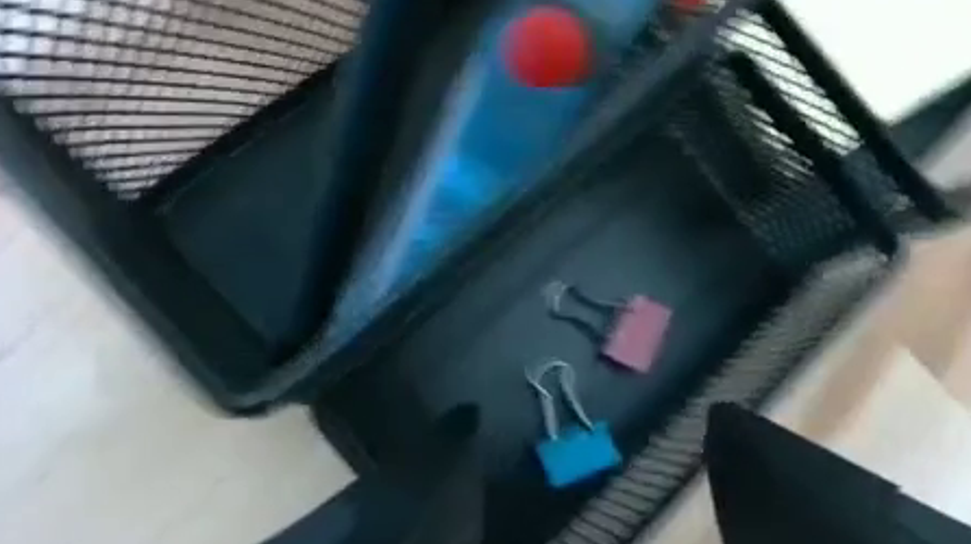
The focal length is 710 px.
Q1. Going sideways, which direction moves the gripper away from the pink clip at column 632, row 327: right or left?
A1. left

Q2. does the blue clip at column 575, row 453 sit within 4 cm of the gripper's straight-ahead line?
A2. yep

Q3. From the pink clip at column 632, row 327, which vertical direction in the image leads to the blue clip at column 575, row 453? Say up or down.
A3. down

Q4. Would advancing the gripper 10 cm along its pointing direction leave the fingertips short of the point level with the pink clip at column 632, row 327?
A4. nope

